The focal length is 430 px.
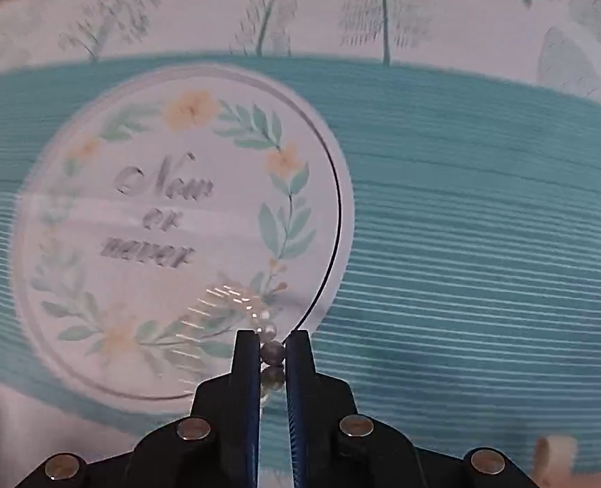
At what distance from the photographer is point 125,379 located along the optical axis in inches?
7.28

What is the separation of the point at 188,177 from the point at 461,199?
0.469 ft

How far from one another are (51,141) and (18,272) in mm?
90

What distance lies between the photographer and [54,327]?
0.643 feet

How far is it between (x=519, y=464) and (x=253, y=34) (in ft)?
0.94

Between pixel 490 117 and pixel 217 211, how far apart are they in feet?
0.53

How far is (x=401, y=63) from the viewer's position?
234 mm

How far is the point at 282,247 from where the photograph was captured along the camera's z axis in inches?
7.93

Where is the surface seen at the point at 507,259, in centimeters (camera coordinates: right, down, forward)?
(10.2, 0.7, 19.1)

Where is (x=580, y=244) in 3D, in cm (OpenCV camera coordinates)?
(14.9, 0.0, 18.9)

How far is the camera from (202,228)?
0.21 meters

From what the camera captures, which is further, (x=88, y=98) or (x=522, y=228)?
(x=88, y=98)

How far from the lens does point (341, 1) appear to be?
0.26m

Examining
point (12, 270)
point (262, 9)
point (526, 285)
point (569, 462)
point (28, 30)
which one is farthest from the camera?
point (28, 30)

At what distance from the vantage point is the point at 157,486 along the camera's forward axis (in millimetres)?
59

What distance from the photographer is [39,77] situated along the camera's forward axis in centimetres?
26.2

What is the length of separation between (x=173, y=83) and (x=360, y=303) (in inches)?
6.84

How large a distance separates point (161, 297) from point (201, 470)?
137mm

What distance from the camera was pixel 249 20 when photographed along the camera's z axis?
0.26m

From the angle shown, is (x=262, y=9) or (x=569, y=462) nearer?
(x=569, y=462)

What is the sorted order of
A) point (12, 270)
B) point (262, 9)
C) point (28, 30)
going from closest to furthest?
point (12, 270)
point (262, 9)
point (28, 30)

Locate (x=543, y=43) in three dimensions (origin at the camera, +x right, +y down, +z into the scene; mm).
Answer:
(172, -138, 236)

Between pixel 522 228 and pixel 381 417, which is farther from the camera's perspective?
pixel 522 228
